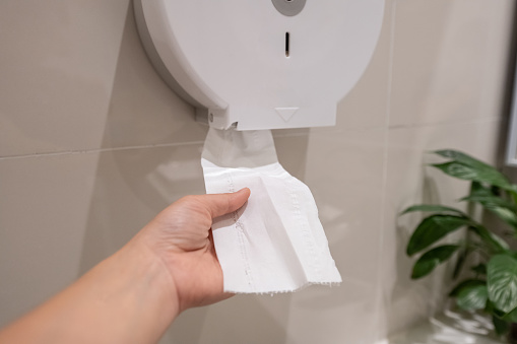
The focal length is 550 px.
From where this photo was taken, how far away is the green leaf at column 475, row 174 in centimetres?
Answer: It's 70.7 cm away.
